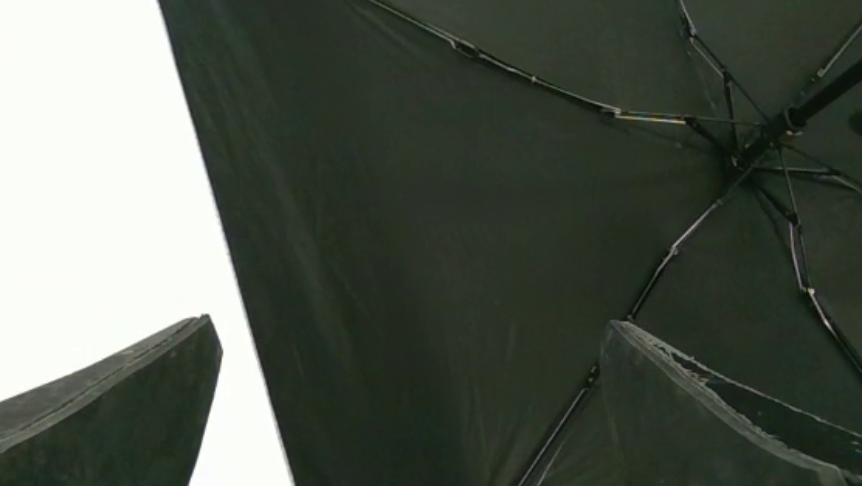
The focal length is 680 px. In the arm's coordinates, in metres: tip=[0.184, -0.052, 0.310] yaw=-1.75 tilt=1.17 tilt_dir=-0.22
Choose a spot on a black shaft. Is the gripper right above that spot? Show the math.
Black shaft: pixel (850, 73)
Spot straight below the gripper: (389, 410)
Gap right in the picture ≈ 0.288 m
Gap up in the picture ≈ 0.206 m
Picture right, in the arm's axes = (cos(yaw), sin(yaw)) = (cos(-1.75), sin(-1.75)) = (-0.178, -0.984)
Picture up, in the arm's axes = (-sin(yaw), cos(yaw)) = (0.984, -0.178)
Move = gap right × picture right + gap up × picture up = 0.288 × (-0.178, -0.984) + 0.206 × (0.984, -0.178) = (0.151, -0.320) m
Target = tip + move = (0.184, -0.052) + (0.151, -0.320) = (0.335, -0.372) m
Length of the move = √(0.151² + (-0.320)²) = 0.354 m
Lined up (within 0.02 m)? 0.354 ≥ 0.02, so no
